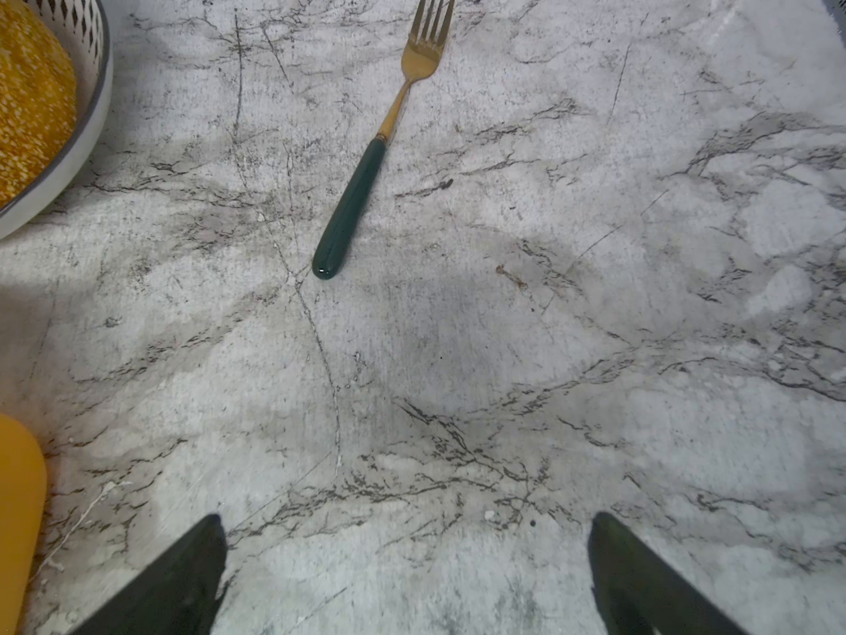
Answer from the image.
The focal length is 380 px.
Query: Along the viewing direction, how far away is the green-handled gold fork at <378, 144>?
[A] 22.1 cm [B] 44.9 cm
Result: [A]
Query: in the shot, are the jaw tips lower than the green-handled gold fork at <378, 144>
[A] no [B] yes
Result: [B]
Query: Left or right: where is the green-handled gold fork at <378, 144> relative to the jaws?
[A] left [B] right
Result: [A]
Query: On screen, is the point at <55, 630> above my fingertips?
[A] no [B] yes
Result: [A]
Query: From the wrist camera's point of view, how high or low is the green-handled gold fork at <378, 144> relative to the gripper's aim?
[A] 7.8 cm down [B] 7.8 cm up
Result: [B]
